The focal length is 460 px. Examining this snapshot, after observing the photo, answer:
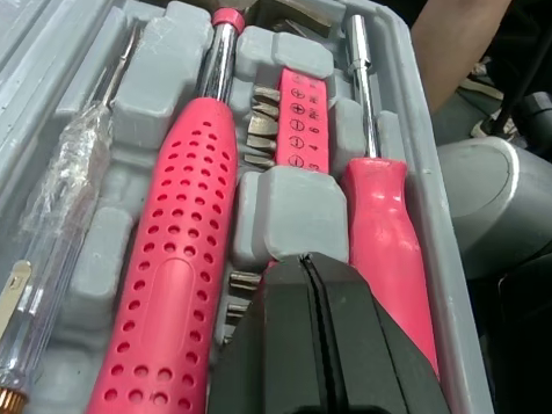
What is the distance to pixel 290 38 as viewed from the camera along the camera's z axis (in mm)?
164

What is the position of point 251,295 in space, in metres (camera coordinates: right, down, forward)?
(-0.006, 0.021, 0.108)

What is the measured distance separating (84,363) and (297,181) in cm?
6.7

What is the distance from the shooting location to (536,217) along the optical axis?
0.264 m

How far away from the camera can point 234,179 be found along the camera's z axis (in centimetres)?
12.5

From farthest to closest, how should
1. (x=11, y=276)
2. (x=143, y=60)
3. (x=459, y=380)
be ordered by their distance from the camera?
1. (x=143, y=60)
2. (x=459, y=380)
3. (x=11, y=276)

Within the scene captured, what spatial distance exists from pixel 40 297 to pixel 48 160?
37 millimetres

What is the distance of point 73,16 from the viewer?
0.434ft

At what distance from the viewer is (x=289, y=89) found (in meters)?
0.150

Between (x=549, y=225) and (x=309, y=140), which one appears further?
(x=549, y=225)

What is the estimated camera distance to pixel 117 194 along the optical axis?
0.378ft

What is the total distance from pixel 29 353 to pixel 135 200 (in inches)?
1.83

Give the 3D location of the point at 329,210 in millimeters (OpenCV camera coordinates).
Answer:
(13, 1, 118)

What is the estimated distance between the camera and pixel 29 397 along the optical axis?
3.17 inches

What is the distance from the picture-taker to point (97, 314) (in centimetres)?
9.3

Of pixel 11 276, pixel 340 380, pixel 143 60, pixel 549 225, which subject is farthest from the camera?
pixel 549 225

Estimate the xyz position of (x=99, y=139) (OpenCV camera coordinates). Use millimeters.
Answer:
(-44, -17, 114)

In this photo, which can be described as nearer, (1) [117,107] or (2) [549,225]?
(1) [117,107]

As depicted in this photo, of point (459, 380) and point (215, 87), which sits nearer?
point (459, 380)

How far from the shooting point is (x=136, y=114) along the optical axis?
12.2 cm

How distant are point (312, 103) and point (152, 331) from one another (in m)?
0.091

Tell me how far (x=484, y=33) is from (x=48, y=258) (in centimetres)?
84.0
